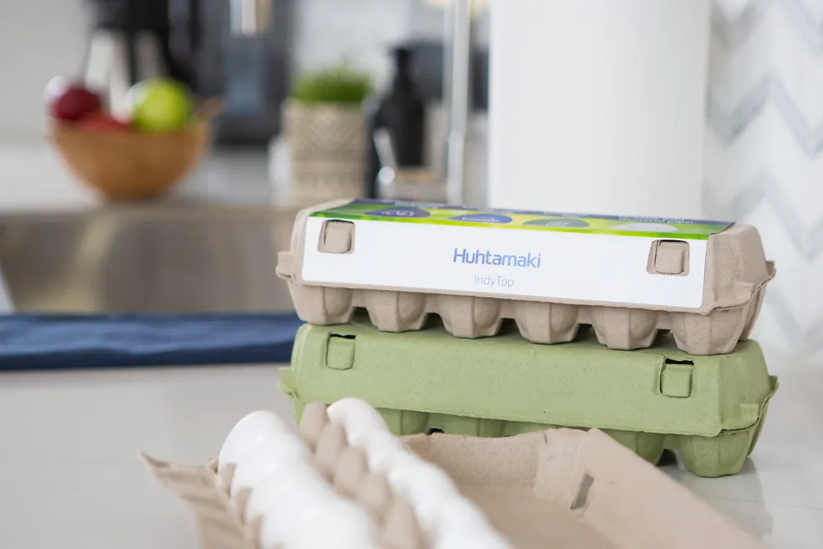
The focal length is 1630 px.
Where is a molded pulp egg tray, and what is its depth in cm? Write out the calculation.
Position in the image: (528, 272)
Edges: (280, 256), (763, 289)
Apparent size = √((763 - 280)² + (289 - 256)²) = 484 px
True size ≈ 28.5 cm
Distance = focal length · true size / apparent size = 1630 · 28.5 / 484 = 96.0 cm
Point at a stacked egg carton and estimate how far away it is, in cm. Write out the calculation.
Position in the image: (552, 320)
Edges: (293, 292), (759, 352)
Apparent size = √((759 - 293)² + (352 - 292)²) = 470 px
True size ≈ 28.0 cm
Distance = focal length · true size / apparent size = 1630 · 28.0 / 470 = 97.1 cm
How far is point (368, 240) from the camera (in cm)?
97.9
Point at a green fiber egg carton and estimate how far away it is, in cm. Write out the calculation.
Position in the image: (544, 389)
Edges: (284, 369), (763, 409)
Apparent size = √((763 - 284)² + (409 - 369)²) = 481 px
True size ≈ 28.8 cm
Distance = focal length · true size / apparent size = 1630 · 28.8 / 481 = 97.6 cm
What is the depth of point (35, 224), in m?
1.998
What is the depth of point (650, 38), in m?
1.266
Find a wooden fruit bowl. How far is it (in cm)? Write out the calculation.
Position in the image: (131, 157)
Edges: (66, 161), (204, 151)
Apparent size = √((204 - 66)² + (161 - 151)²) = 138 px
True size ≈ 17.8 cm
Distance = focal length · true size / apparent size = 1630 · 17.8 / 138 = 210.2 cm
